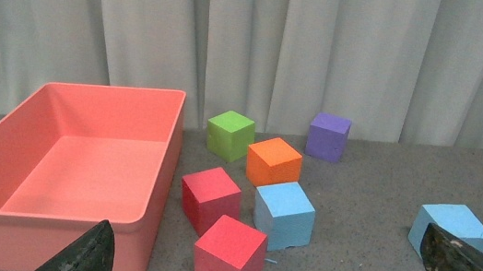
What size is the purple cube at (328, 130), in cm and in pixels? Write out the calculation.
Real size ≈ 7.9 cm
Edge pixels: (321, 158), (333, 115)
Size in pixels = √((333 − 321)² + (158 − 115)²) = 45 px
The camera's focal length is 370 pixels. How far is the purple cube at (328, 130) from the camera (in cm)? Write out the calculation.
Depth = focal length × real size / size in pixels = 370 × 7.9 / 45 = 65.0 cm
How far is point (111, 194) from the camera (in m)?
0.551
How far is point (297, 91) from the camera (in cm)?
67.9
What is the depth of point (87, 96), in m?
0.637
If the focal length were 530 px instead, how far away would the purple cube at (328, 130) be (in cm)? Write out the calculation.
Depth = focal length × real size / size in pixels = 530 × 7.9 / 45 = 93.0 cm
